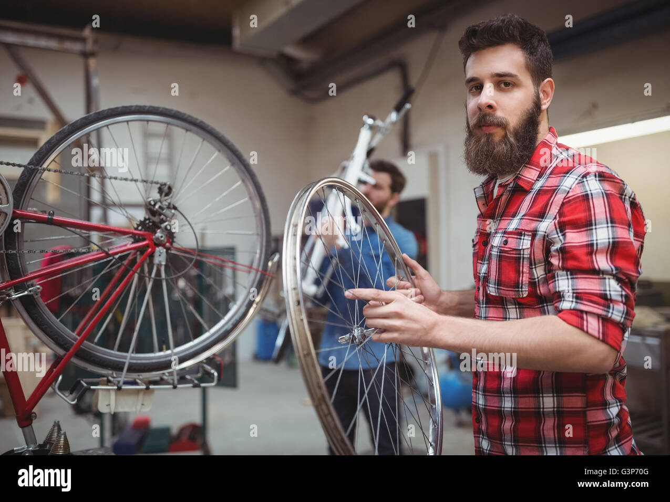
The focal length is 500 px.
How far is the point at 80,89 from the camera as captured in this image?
5.47 meters

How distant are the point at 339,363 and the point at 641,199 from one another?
221 centimetres

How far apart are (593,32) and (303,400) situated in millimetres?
3529

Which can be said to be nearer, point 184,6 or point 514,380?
point 514,380

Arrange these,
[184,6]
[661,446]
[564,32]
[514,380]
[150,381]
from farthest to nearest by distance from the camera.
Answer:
[184,6] > [564,32] > [661,446] > [150,381] > [514,380]

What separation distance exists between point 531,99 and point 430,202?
12.5ft

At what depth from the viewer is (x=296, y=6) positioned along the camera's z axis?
13.9 ft

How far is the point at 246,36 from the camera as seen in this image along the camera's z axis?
198 inches

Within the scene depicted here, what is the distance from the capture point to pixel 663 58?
3.03 meters

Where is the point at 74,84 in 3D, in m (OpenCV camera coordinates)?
(-2.83, -1.81, 5.43)

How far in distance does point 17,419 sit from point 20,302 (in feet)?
0.83

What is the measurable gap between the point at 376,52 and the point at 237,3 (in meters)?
1.52

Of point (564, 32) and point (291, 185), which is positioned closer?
point (564, 32)

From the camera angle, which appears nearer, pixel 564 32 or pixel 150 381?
pixel 150 381

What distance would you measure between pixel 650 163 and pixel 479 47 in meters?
2.33

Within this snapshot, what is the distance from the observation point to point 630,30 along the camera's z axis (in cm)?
307

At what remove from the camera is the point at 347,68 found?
220 inches

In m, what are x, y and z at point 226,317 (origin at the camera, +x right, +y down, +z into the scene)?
(-0.30, 0.18, 1.36)

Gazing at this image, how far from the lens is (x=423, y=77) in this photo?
16.4 feet

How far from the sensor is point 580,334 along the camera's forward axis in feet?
2.79

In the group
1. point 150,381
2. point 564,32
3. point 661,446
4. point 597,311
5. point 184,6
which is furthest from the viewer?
point 184,6

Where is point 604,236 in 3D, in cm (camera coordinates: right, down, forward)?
(47, -3, 88)

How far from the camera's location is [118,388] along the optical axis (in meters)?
1.21
